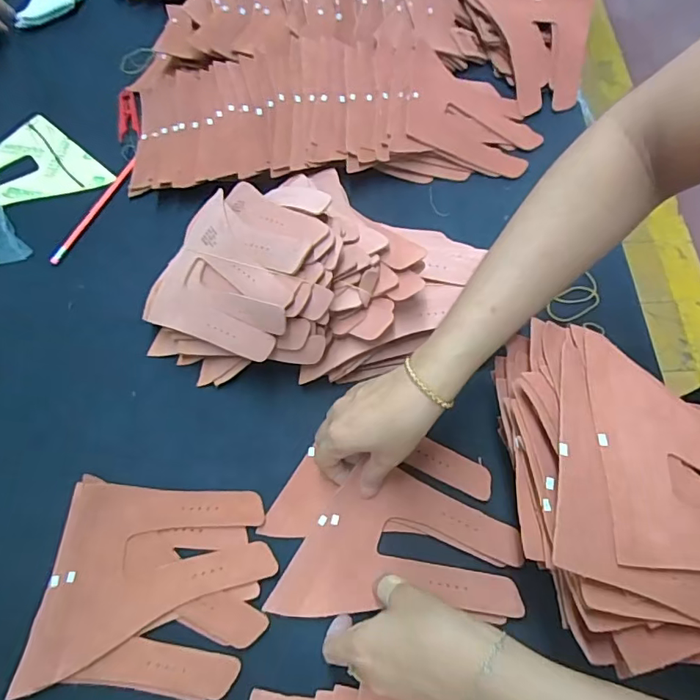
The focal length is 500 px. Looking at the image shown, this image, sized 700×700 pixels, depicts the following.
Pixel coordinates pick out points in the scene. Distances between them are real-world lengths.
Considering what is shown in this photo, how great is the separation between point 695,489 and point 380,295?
0.262 m

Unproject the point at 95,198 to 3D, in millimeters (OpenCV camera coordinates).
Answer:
(-290, -172, 571)

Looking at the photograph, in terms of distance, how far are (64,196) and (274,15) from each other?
33.0cm

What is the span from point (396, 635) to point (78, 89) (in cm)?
76.1

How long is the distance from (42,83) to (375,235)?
1.795ft

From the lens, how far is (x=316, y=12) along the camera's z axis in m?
0.608

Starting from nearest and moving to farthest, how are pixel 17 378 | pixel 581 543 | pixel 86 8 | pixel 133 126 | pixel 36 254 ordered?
pixel 581 543 → pixel 17 378 → pixel 36 254 → pixel 133 126 → pixel 86 8

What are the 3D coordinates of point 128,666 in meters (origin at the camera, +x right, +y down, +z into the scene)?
(-0.169, 0.242, 0.385)

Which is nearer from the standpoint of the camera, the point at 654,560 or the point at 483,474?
the point at 654,560

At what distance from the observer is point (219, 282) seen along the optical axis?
443 millimetres

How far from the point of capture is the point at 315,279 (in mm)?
400

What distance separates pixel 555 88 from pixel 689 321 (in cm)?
99.8

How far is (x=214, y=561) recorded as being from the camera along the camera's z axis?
0.415 meters

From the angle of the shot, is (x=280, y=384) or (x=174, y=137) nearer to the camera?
(x=280, y=384)

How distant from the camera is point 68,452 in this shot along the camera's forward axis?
1.473 feet

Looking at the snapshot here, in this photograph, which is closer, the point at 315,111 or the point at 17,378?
the point at 17,378

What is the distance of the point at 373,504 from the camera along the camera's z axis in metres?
0.434

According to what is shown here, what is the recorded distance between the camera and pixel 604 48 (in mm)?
1644

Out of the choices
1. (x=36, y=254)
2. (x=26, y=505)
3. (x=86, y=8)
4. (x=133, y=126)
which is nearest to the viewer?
(x=26, y=505)

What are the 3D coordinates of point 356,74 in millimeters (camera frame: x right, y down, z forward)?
(7, -314, 573)

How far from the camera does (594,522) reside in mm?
298

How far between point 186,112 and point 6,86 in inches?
10.15

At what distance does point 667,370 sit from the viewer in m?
1.279
